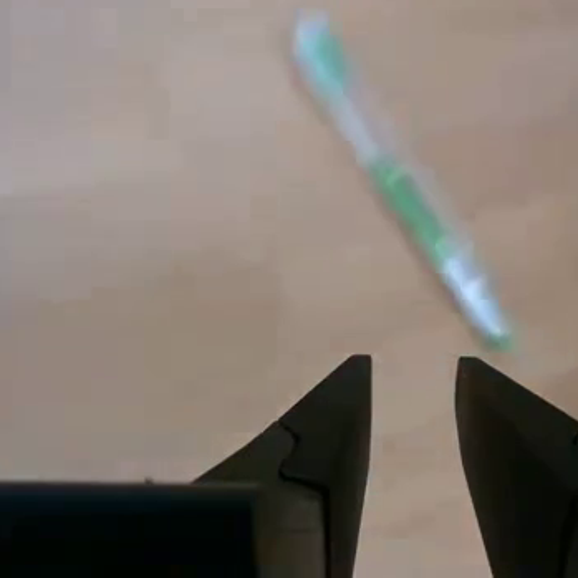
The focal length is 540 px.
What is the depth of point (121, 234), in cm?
22.4
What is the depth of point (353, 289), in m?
0.259
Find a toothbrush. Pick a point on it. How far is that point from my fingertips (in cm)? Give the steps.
Where the fingertips would meet: at (410, 379), depth ~ 11.0 cm
Toothbrush: at (413, 199), depth ~ 26.7 cm
Ahead = object depth - fingertip depth = 26.7 - 11.0 = 15.7 cm
Right of the fingertips ~ 1.6 cm
Down from the fingertips ~ -6.2 cm
Straight-line distance = sqrt(ahead**2 + right**2 + down**2) = sqrt(15.7**2 + 1.6**2 + (-6.2)**2) = 17.0 cm
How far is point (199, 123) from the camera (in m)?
0.233
